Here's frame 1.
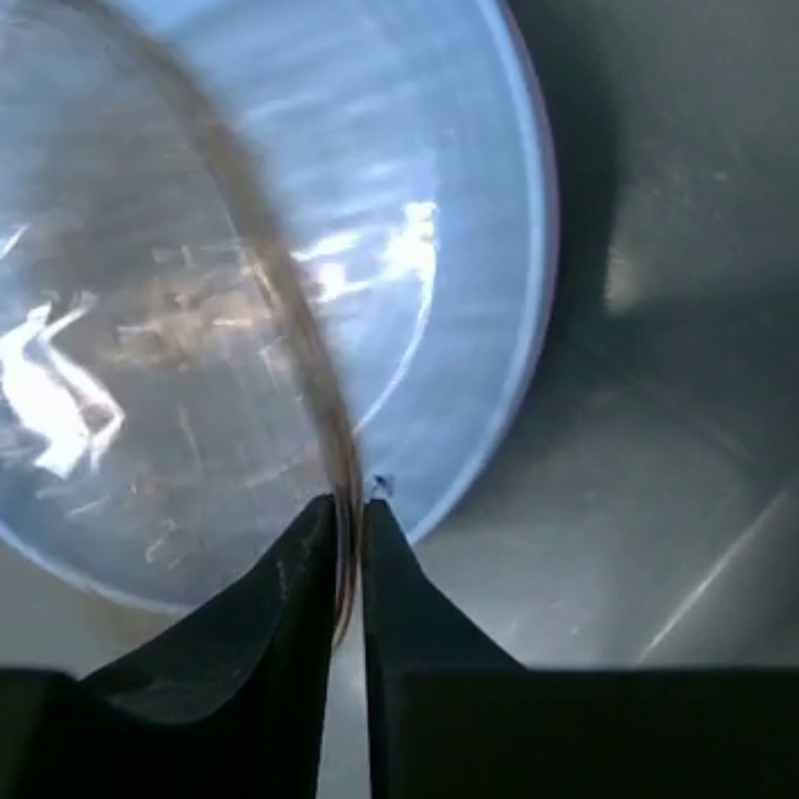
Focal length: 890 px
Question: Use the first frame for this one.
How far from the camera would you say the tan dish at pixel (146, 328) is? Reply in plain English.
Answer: About 23.9 cm from the camera.

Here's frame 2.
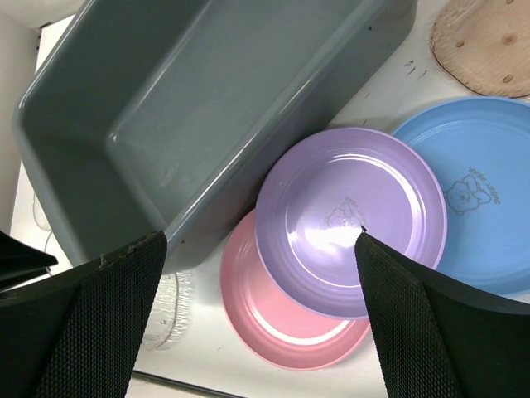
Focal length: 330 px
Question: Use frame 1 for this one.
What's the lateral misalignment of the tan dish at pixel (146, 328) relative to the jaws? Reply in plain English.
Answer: Maybe 5.8 cm left.

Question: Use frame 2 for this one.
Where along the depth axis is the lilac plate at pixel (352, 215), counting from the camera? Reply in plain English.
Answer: It's 35.4 cm away.

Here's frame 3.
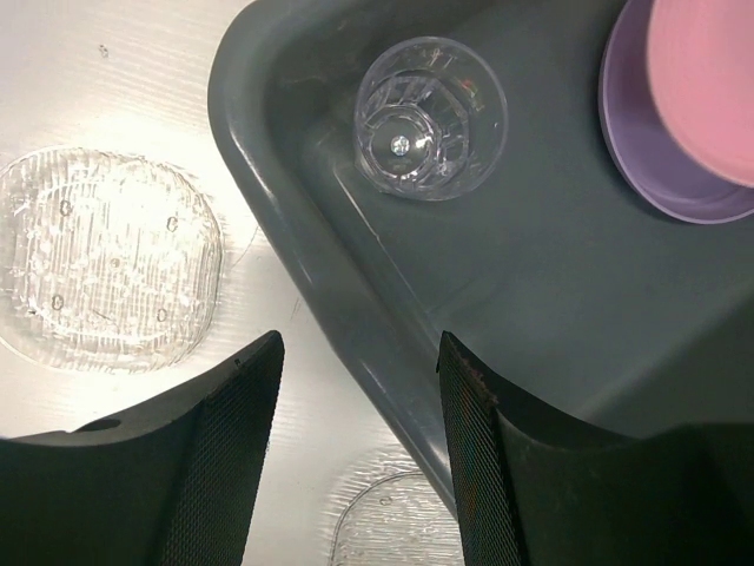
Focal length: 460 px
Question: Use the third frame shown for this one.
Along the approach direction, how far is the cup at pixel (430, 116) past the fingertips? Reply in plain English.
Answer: 21.8 cm from the fingertips.

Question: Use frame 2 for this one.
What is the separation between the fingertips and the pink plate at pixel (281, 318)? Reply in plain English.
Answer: 28.4 cm, roughly.

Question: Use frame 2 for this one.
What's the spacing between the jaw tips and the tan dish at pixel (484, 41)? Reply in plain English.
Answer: 36.5 cm from the fingertips.

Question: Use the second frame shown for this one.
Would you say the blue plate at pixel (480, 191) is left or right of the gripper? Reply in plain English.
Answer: That's right.

